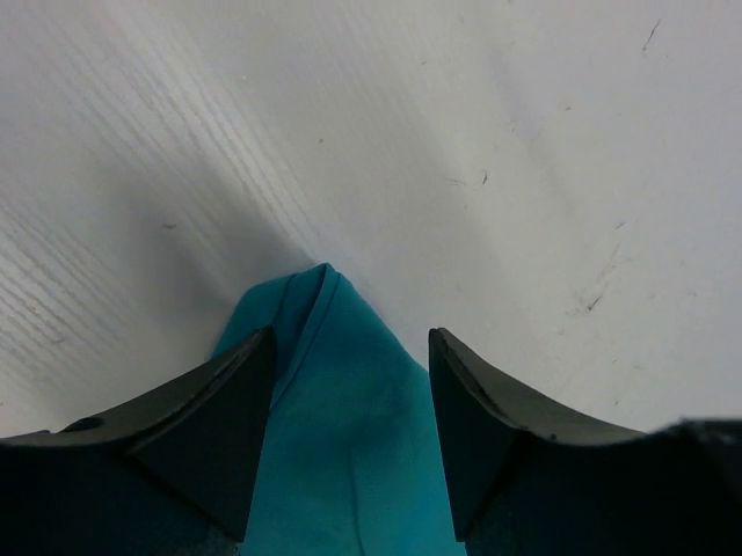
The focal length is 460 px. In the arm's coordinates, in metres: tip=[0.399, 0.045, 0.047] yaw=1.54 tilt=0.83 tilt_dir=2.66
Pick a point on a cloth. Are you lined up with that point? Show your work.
Cloth: at (351, 483)
Going straight down, the gripper lands at: (346, 330)
Error right in the picture ≈ 0.004 m
Error up in the picture ≈ -0.060 m
Picture right, in the arm's axes = (cos(yaw), sin(yaw)) = (cos(1.54), sin(1.54)) = (0.031, 1.000)
Picture up, in the arm's axes = (-sin(yaw), cos(yaw)) = (-1.000, 0.031)
Move = error right · picture right + error up · picture up = 0.004 · (0.031, 1.000) + (-0.060) · (-1.000, 0.031) = (0.060, 0.002) m
Target = tip + move = (0.399, 0.045) + (0.060, 0.002) = (0.459, 0.047) m
Length of the move = √(0.060² + 0.002²) = 0.060 m
Lined up (within 0.02 m)? 0.060 ≥ 0.02, so no
